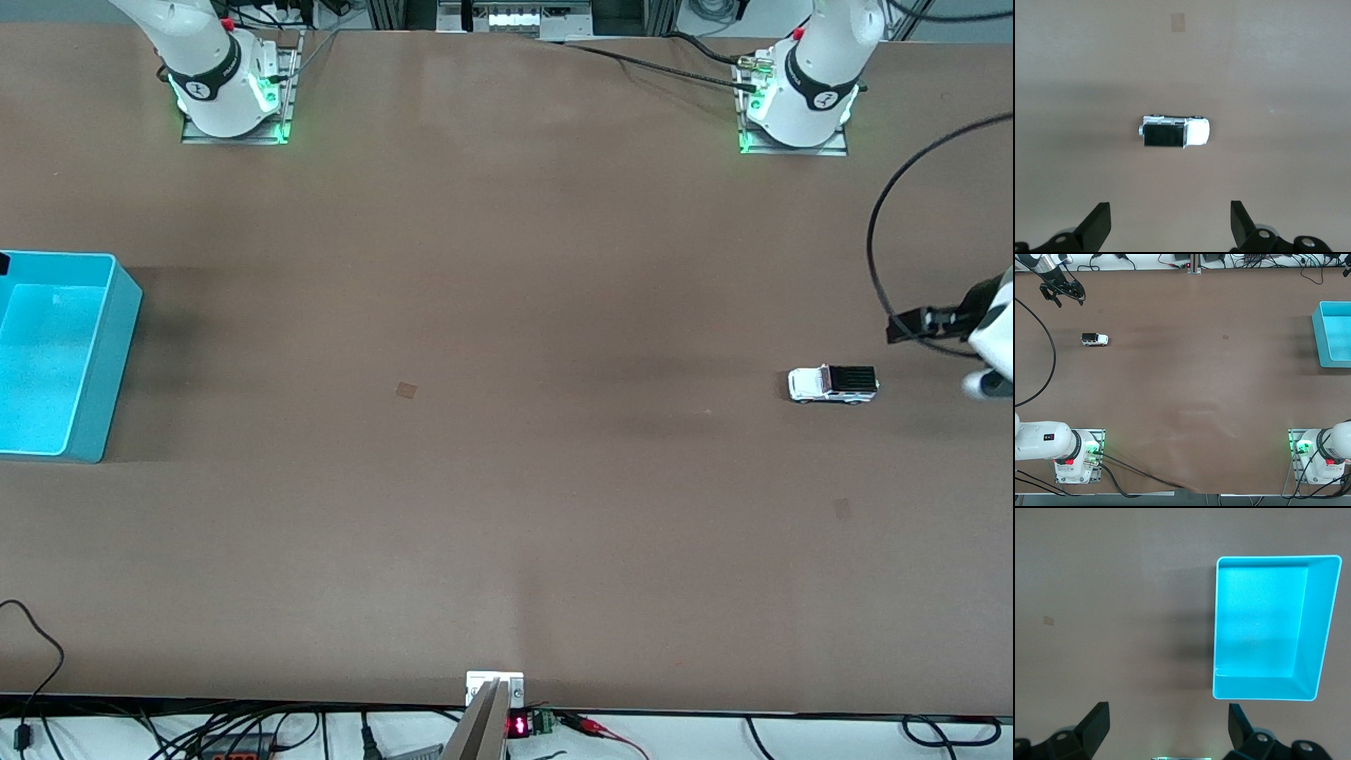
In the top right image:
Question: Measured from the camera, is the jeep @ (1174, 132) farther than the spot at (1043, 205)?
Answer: No.

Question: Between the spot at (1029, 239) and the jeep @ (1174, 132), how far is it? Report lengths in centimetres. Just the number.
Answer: 44.4

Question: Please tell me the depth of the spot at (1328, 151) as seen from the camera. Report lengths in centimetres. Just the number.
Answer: 43.8

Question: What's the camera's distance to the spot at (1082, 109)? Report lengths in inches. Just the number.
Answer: 15.2

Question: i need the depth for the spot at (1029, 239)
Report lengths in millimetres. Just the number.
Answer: 474

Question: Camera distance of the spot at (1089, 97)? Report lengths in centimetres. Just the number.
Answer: 38.1

